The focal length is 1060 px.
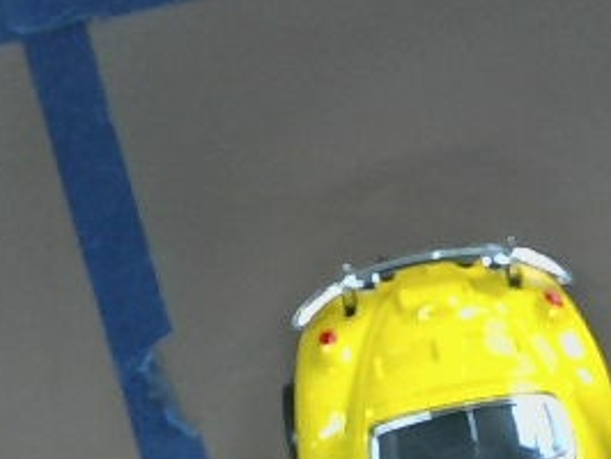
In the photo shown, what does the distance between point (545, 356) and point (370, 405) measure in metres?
0.03

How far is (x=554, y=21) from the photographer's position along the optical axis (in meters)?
0.16

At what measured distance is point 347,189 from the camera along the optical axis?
0.17m

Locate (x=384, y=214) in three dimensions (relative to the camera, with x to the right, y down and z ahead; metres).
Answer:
(0.013, -0.002, 0.168)

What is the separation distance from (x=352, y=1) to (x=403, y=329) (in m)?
0.05

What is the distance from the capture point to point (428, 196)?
6.60 inches

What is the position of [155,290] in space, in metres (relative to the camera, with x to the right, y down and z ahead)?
(-0.023, 0.009, 0.170)

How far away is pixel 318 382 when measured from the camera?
153 mm

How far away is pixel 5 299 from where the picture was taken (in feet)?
0.56

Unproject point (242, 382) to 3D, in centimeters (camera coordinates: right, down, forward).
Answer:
(-1.0, 2.4, 17.1)

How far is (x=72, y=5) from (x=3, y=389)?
0.199 ft

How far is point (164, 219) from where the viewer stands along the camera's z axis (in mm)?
169

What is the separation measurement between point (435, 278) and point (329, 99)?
34 millimetres

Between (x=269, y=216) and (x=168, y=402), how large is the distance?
34 mm

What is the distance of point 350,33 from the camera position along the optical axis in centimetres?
16.6

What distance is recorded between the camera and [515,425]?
14.2 centimetres

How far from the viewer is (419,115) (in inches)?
6.56

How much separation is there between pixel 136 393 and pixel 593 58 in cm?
9.0
